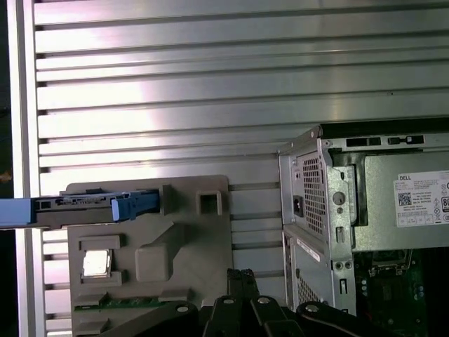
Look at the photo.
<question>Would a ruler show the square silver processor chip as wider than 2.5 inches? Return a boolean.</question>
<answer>false</answer>
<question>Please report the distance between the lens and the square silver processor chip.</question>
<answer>14.0 inches</answer>
